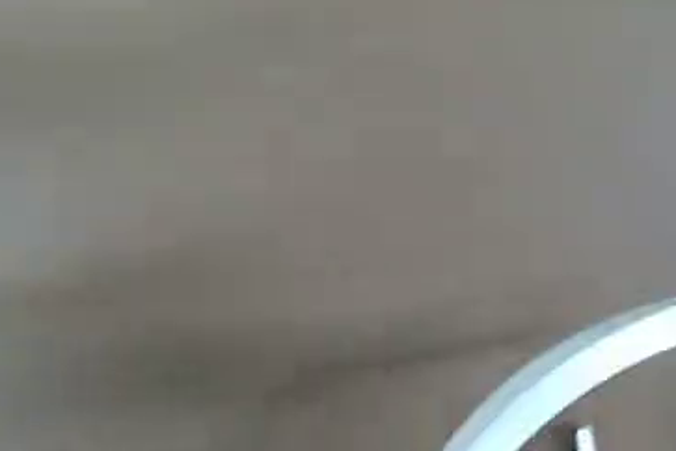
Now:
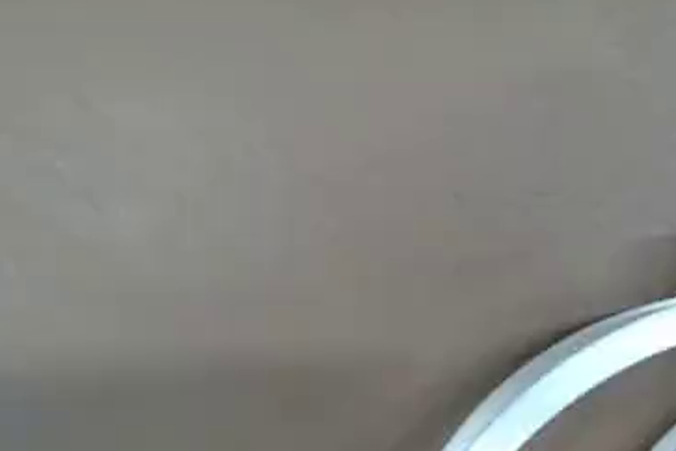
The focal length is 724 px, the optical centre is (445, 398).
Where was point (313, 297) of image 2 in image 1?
[310, 414]
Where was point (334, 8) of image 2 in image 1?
[316, 256]
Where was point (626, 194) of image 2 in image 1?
[485, 357]
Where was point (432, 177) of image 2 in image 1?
[374, 348]
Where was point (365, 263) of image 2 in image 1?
[339, 396]
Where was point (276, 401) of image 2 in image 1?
out of view
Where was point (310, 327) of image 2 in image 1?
[309, 431]
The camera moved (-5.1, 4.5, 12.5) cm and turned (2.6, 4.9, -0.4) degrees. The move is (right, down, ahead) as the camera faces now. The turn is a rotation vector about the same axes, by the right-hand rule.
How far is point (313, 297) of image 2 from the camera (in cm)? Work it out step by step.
Match in image 1: (310, 414)
Lens distortion: small
Corrected for the turn = (310, 414) rotated by (-2.6, -4.9, 0.4) degrees = (244, 446)
Disparity in y = 446 - 297 = 149 px
Pixels from centre = 446 - 398 = 48 px
Depth = (focal length * move down - pixels from centre * move ahead) / disparity = (724 * 4.5 - 48 * 12.5) / 149 = (3258 - 600) / 149 = 2658 / 149 = 17.8 cm
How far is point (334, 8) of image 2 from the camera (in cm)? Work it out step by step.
Match in image 1: (316, 256)
Lens distortion: small
Corrected for the turn = (316, 256) rotated by (-2.6, -4.9, 0.4) degrees = (253, 286)
Disparity in y = 286 - 8 = 278 px
Pixels from centre = 286 - 398 = -112 px
Depth = (focal length * move down - pixels from centre * move ahead) / disparity = (724 * 4.5 - (-112) * 12.5) / 278 = (3258 - (-1400)) / 278 = 4658 / 278 = 16.8 cm
